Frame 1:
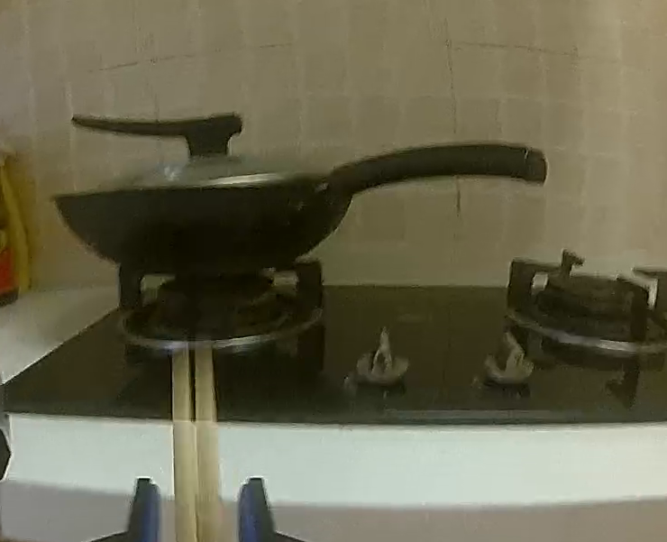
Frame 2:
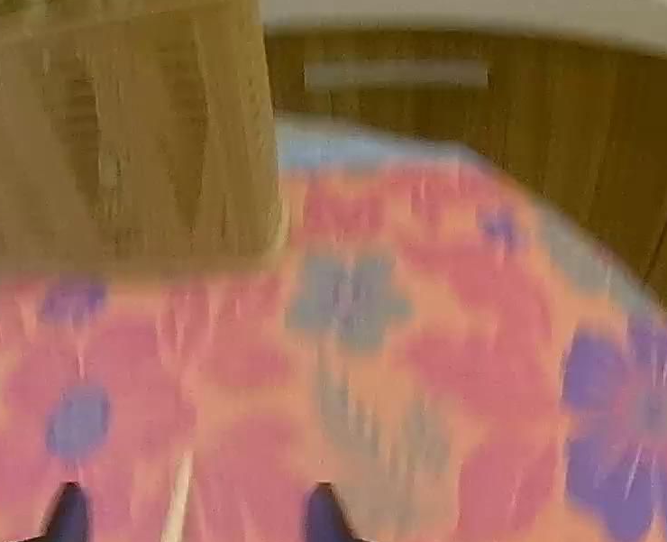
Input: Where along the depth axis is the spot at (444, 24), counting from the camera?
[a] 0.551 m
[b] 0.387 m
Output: [b]
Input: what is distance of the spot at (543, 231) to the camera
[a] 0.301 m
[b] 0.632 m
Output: [a]
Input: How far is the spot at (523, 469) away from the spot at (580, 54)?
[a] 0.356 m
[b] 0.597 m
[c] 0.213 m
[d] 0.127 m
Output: [a]
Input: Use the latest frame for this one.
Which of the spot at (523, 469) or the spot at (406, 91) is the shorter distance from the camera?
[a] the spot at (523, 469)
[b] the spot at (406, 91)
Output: [a]
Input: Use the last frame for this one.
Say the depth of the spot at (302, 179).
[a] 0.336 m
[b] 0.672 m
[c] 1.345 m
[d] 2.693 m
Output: [a]
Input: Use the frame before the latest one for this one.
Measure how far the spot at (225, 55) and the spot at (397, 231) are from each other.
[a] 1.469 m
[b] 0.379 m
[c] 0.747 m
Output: [b]
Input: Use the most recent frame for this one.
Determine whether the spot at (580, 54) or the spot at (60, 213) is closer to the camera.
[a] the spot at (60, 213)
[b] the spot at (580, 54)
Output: [a]
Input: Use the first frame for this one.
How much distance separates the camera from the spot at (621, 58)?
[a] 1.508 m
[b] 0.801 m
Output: [b]
